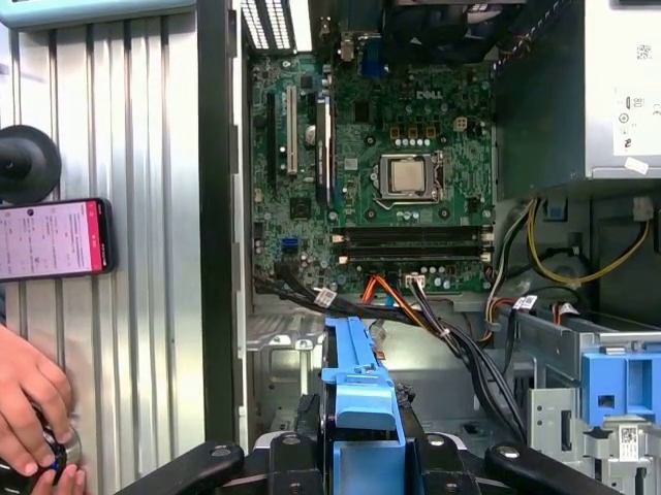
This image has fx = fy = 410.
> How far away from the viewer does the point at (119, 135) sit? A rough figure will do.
approximately 43 cm
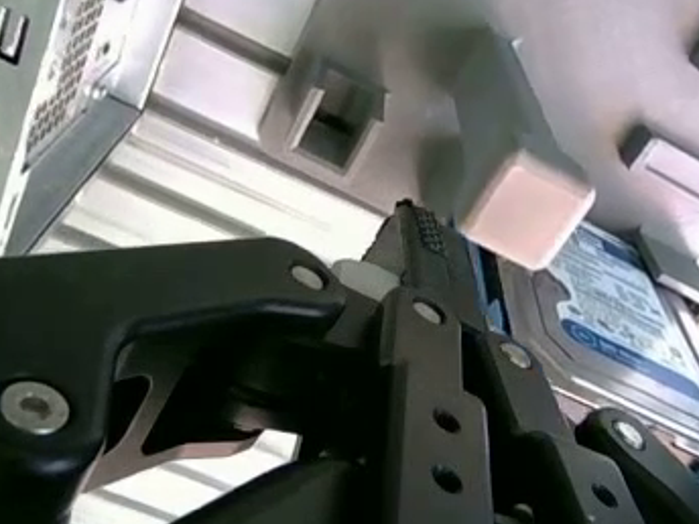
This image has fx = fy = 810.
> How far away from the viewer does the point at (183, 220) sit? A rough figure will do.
approximately 38 cm
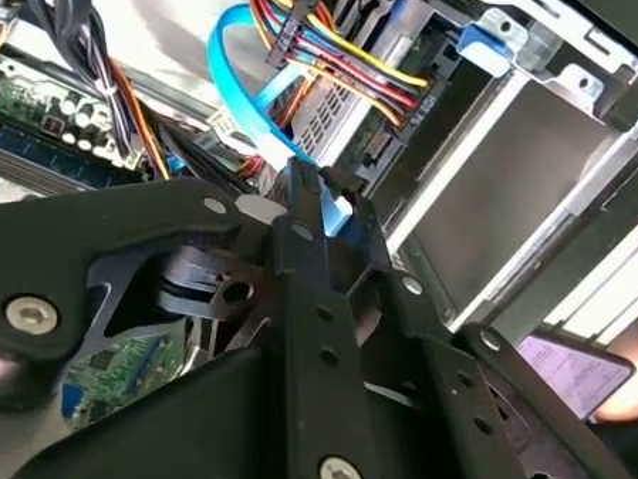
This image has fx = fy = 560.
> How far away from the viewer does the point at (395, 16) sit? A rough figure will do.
approximately 21 cm
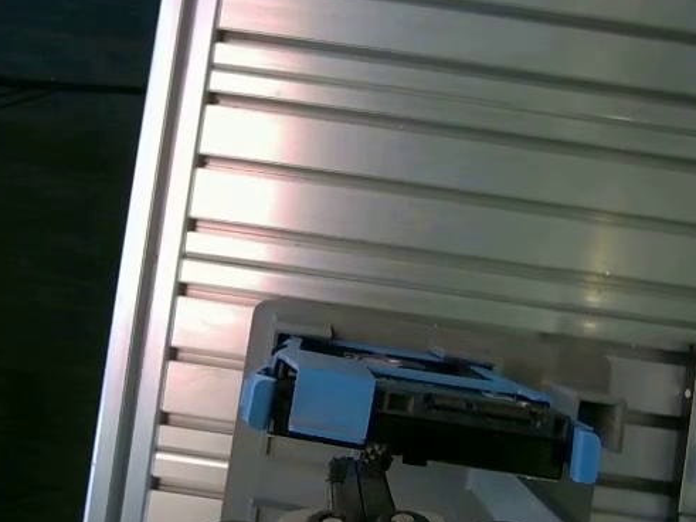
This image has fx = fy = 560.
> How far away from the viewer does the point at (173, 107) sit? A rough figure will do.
approximately 34 cm
